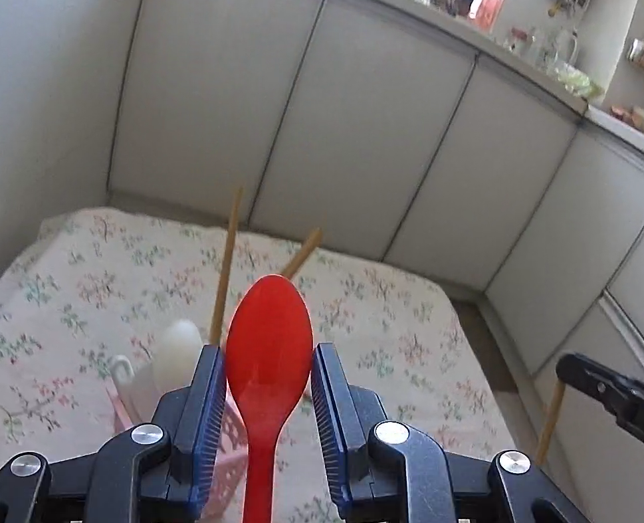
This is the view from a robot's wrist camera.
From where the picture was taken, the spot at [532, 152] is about 1.04 m away.
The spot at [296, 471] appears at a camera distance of 0.34 m.
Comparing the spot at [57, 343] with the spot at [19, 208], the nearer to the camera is the spot at [57, 343].
